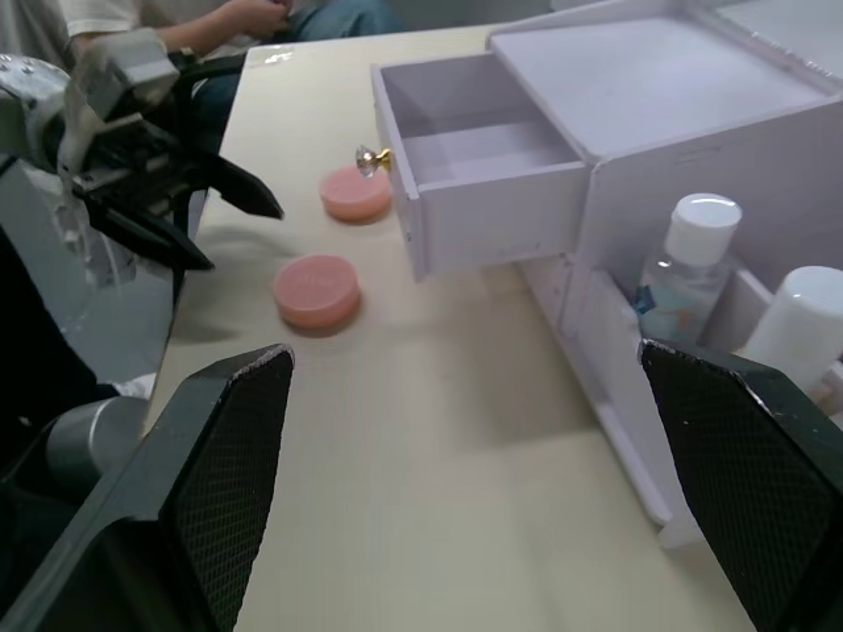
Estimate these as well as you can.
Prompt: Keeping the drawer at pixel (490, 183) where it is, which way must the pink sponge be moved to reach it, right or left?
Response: right

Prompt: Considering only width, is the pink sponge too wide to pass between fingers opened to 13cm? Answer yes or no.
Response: no

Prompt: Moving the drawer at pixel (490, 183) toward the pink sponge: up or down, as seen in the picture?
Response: down

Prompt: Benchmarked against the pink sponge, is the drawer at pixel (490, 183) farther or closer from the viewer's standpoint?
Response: closer

